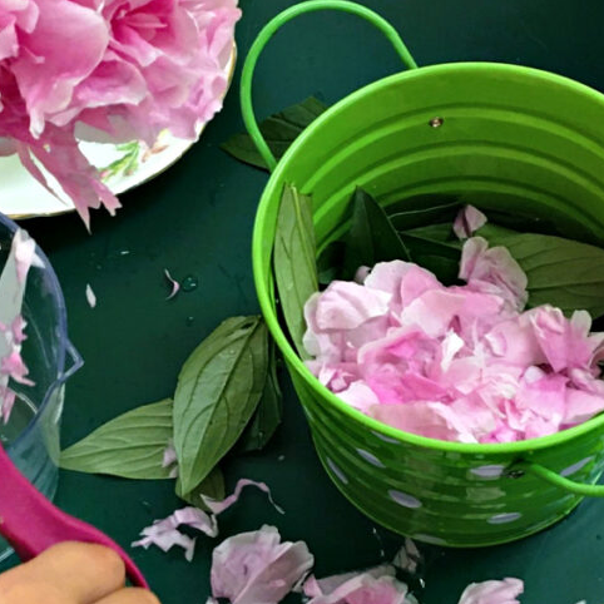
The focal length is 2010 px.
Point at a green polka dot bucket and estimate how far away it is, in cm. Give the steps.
Location: (494, 173)
Edges: (451, 65), (536, 530)
Size in the image = √((536 - 451)² + (530 - 65)²) = 473 px
True size ≈ 13.7 cm
Distance from the camera = focal length · true size / size in the image = 2010 · 13.7 / 473 = 58.2 cm
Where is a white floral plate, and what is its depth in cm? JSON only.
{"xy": [14, 177], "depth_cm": 66.2}
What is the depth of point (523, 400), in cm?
56.8
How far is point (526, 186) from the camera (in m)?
0.619
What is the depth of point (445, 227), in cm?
62.6
